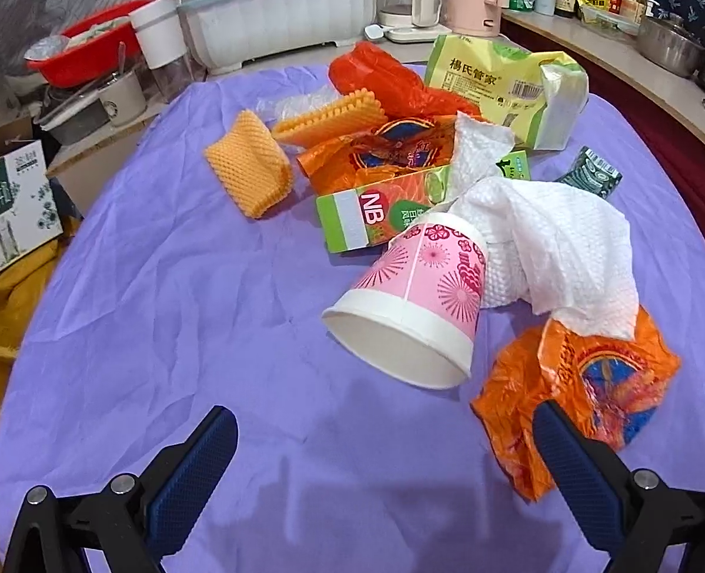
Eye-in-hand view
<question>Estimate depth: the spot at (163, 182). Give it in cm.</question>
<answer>33.4 cm.</answer>
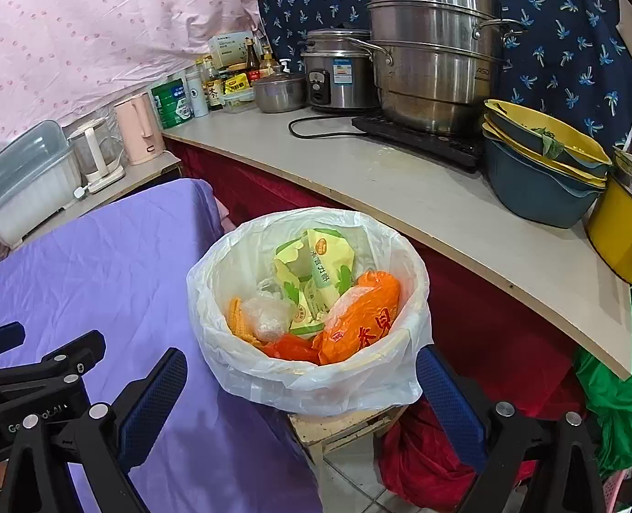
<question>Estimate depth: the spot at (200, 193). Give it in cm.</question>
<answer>57.5 cm.</answer>
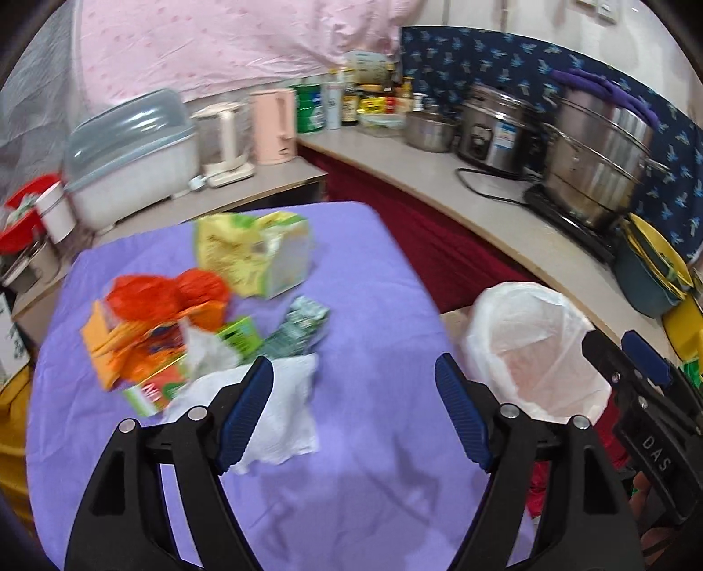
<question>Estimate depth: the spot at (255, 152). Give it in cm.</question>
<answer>75.2 cm.</answer>
